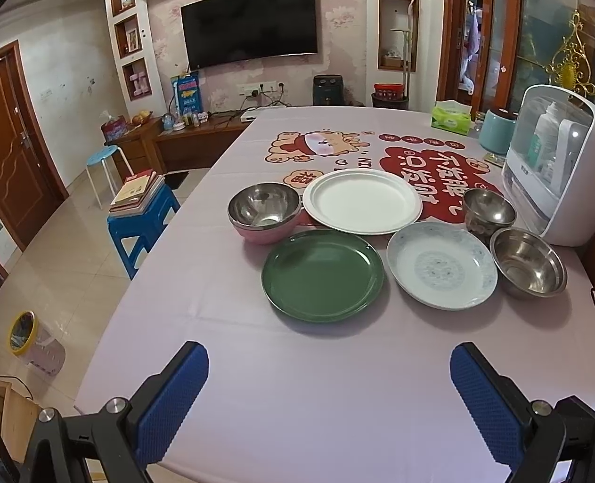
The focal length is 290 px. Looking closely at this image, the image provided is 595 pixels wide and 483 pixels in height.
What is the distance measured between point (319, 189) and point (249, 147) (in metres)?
0.33

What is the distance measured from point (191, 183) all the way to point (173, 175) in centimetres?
30.1

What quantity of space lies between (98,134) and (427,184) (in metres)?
3.91

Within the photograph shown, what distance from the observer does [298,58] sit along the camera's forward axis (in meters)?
1.94

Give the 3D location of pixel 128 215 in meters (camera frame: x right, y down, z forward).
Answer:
(-0.735, -0.122, 1.102)

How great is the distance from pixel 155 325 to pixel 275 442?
9.78 inches

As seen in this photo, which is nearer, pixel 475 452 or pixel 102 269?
pixel 475 452

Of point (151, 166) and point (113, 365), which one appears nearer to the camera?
point (113, 365)

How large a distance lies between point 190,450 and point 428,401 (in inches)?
11.16

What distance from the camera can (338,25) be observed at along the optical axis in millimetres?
1691

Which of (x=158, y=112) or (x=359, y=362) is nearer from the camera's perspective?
(x=359, y=362)

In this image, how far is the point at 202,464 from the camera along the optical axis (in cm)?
24.1

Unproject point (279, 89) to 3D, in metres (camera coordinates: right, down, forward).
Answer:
(-0.174, -1.246, 2.139)

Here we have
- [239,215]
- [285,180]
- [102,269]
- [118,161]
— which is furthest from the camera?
[118,161]

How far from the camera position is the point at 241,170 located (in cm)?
70.0

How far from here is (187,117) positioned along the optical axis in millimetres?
2190

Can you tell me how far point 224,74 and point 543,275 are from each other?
2525mm

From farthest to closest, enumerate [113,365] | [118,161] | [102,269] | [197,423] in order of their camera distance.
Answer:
[118,161]
[102,269]
[113,365]
[197,423]

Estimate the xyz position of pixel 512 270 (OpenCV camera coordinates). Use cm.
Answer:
(35.4, 4.3, 38.3)

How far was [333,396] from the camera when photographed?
0.961ft

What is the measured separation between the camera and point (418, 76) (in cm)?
176.4

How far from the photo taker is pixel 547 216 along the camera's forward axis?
0.38m

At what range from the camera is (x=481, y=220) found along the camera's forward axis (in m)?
0.41
